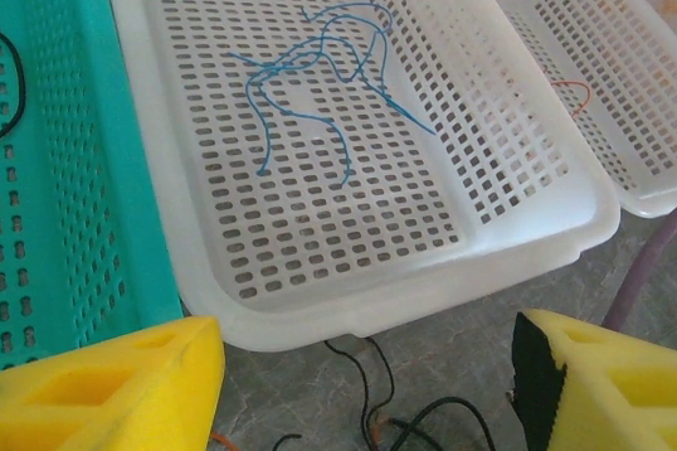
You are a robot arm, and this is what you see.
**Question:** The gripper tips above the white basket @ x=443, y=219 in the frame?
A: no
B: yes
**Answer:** A: no

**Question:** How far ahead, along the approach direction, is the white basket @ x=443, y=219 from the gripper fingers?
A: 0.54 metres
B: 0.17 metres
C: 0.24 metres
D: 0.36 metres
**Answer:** C: 0.24 metres

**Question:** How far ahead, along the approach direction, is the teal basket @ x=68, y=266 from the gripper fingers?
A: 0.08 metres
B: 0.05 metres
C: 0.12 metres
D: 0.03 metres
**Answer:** C: 0.12 metres

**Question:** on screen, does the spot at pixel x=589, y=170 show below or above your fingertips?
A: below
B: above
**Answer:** B: above

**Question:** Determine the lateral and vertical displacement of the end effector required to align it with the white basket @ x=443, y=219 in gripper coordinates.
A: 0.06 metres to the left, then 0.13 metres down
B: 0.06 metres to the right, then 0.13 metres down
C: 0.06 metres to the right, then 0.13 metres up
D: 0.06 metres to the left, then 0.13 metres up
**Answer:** B: 0.06 metres to the right, then 0.13 metres down

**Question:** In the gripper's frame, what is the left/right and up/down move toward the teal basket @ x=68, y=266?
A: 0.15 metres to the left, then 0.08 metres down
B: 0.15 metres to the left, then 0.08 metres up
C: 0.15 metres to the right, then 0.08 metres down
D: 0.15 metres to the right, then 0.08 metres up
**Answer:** A: 0.15 metres to the left, then 0.08 metres down

